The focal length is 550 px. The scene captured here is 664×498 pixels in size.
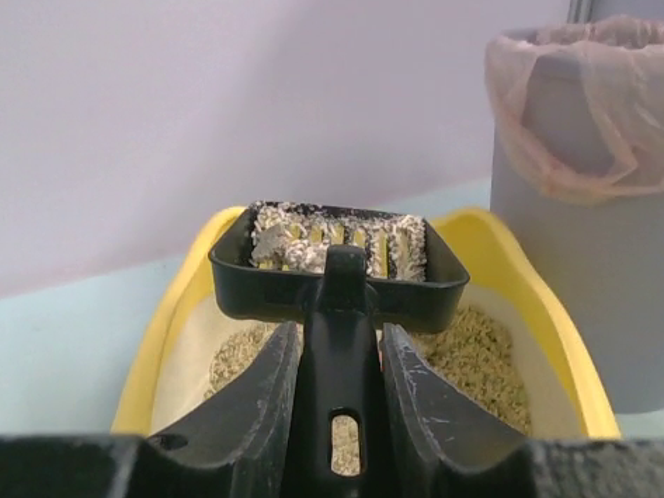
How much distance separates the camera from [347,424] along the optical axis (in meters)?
0.110

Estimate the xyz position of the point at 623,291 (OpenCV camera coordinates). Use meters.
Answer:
(0.206, 0.030, 0.377)

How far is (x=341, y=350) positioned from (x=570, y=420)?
0.256 m

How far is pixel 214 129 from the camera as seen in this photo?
0.655 m

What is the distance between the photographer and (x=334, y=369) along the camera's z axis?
0.411 feet

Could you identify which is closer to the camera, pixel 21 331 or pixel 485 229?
pixel 485 229

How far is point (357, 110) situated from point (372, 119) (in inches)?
1.22

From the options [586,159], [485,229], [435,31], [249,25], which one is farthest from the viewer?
[435,31]

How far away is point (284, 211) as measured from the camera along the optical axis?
0.290 meters

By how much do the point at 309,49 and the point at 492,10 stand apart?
311 mm

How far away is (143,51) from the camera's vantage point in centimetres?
58.0

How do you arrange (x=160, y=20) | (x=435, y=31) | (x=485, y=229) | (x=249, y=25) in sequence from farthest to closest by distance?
(x=435, y=31) > (x=249, y=25) > (x=160, y=20) > (x=485, y=229)

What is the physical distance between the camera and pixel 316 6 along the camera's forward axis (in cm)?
65.9

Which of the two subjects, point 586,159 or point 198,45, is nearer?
point 586,159

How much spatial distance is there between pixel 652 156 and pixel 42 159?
0.549 metres

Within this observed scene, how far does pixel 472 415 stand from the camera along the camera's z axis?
3.42 inches

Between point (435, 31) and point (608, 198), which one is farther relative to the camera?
point (435, 31)

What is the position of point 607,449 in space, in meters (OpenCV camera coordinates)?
(0.019, 0.014, 0.036)

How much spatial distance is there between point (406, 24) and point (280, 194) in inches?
11.17

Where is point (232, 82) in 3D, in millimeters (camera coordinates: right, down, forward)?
(-115, -193, 642)

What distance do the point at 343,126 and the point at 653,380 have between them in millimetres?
487

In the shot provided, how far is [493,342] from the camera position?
43.3 cm

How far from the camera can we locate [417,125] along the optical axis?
81.6cm
